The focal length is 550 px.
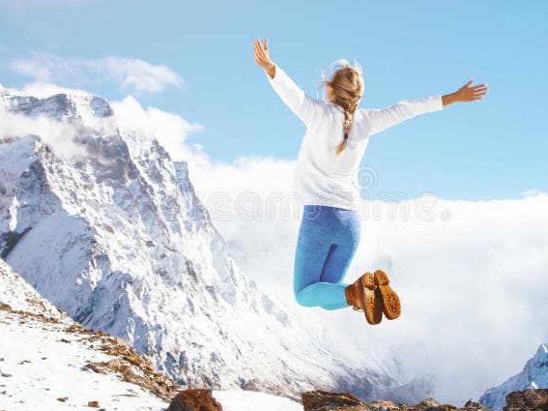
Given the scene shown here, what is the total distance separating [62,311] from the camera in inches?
1217

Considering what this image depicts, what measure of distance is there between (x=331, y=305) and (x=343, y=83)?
2.79 m

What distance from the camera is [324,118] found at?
22.1ft

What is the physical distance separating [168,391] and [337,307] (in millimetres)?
10902

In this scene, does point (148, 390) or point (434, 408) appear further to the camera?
point (148, 390)

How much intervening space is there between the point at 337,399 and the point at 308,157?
582cm

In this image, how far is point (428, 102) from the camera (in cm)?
737

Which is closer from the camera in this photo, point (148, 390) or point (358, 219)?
point (358, 219)

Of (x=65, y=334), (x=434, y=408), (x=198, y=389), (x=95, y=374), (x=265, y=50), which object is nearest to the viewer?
(x=265, y=50)

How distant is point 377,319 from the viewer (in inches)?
250

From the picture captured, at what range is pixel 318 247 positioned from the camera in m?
7.02

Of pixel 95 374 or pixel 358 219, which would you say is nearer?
pixel 358 219

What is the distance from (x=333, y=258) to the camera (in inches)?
284

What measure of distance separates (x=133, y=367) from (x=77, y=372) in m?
2.19

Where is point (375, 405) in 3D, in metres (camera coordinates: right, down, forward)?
(1.87, 3.66, 10.10)

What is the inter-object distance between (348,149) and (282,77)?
1223 mm

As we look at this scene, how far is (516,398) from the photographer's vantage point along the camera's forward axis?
8.65 meters

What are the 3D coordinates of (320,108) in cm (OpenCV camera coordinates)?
(58, -120, 674)

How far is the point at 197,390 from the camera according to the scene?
10519 millimetres

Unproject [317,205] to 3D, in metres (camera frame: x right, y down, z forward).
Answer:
(0.56, 0.00, 6.96)

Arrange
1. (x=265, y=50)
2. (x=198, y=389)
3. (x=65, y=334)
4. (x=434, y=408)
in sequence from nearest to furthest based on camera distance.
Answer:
1. (x=265, y=50)
2. (x=434, y=408)
3. (x=198, y=389)
4. (x=65, y=334)

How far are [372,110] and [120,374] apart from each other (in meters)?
11.9

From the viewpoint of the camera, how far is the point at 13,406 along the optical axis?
1230cm
